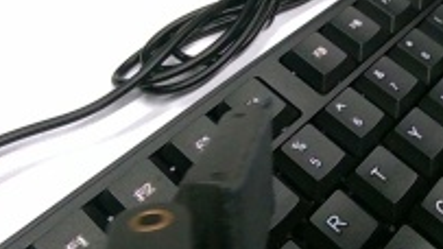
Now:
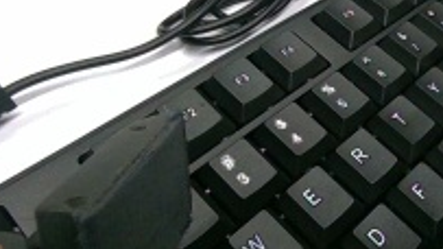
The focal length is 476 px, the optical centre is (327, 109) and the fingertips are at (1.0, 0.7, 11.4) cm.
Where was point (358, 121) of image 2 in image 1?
[334, 181]
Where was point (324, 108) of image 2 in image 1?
[295, 169]
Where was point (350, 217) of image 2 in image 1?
out of view
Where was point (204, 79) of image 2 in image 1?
[162, 144]
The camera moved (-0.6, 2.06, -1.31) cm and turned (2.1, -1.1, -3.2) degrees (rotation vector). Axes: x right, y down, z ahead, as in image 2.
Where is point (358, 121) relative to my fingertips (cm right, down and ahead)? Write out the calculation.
Same point in image 1: (334, 181)
Lens distortion: small
Without the rotation = (334, 181) rotated by (-2.1, 1.1, 3.2) degrees = (339, 200)
Parallax in y = 200 - 121 = 79 px
Pixels from centre = 200 - 109 = 91 px
Depth = (focal length * move down - pixels from centre * move ahead) / parallax = (476 * 2.06 - 91 * (-1.31)) / 79 = (980.56 - (-119.21)) / 79 = 1099.77 / 79 = 13.9 cm
Right of the camera = (x - centre x) * depth / focal length = (358 - 327) * 13.9 / 476 = 0.9 cm
Down from the camera = (y - centre y) * depth / focal length = (121 - 109) * 13.9 / 476 = 0.4 cm
From the fingertips = (right, down, depth) - fingertips = (0.9, 0.4, 13.9) - (1.0, 0.7, 11.4) = (-0.1, -0.3, 2.5) cm
Would closing now pinch that exact spot? no
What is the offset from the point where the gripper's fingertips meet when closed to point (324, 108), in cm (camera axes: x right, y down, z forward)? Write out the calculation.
Same point in image 1: (295, 169)
Lens distortion: small
Without the rotation = (295, 169) rotated by (-2.1, 1.1, 3.2) degrees = (300, 185)
Parallax in y = 185 - 108 = 77 px
Pixels from centre = 185 - 109 = 76 px
Depth = (focal length * move down - pixels from centre * move ahead) / parallax = (476 * 2.06 - 76 * (-1.31)) / 77 = (980.56 - (-99.56)) / 77 = 1080.12 / 77 = 14.0 cm
Right of the camera = (x - centre x) * depth / focal length = (324 - 327) * 14.0 / 476 = -0.1 cm
Down from the camera = (y - centre y) * depth / focal length = (108 - 109) * 14.0 / 476 = 0.0 cm
From the fingertips = (right, down, depth) - fingertips = (-0.1, 0.0, 14.0) - (1.0, 0.7, 11.4) = (-1.1, -0.7, 2.6) cm
Would closing now pinch that exact spot? no
